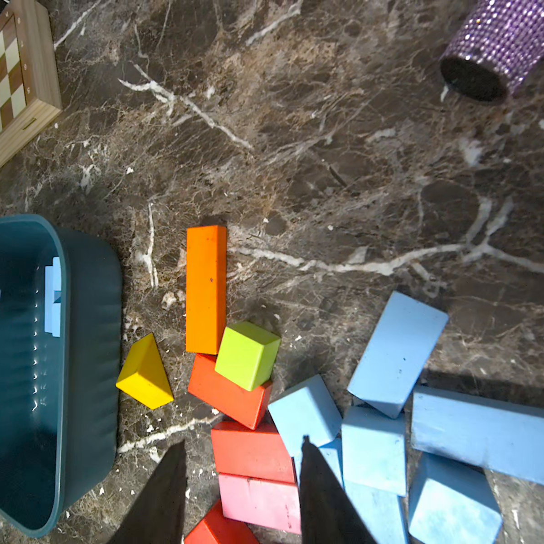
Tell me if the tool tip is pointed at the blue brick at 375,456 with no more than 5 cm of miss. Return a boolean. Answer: False
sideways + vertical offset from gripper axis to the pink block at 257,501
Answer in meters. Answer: Right: 0.011 m; down: 0.129 m.
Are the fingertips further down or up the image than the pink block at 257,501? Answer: Up.
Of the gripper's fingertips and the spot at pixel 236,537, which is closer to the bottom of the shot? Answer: The spot at pixel 236,537.
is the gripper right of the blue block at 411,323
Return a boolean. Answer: False
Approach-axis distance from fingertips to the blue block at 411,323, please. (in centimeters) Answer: 7.4 cm.
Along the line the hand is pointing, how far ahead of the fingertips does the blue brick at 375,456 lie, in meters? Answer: 0.042 m.
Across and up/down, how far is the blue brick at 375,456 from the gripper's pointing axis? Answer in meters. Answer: Right: 0.070 m; down: 0.060 m.
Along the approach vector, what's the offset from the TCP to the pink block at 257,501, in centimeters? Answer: 5.9 cm.
